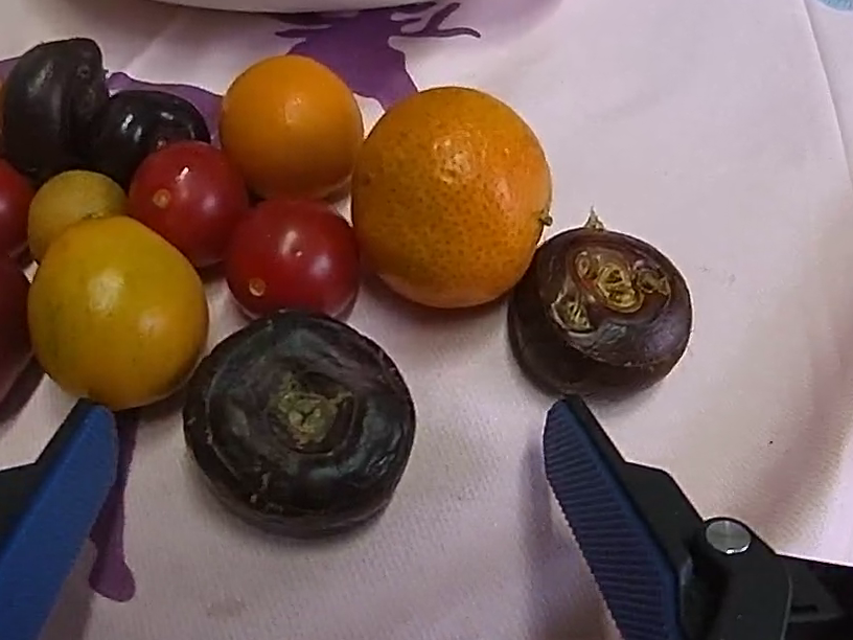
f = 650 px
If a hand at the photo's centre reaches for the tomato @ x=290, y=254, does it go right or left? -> Left
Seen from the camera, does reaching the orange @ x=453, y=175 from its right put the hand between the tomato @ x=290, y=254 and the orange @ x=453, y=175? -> No
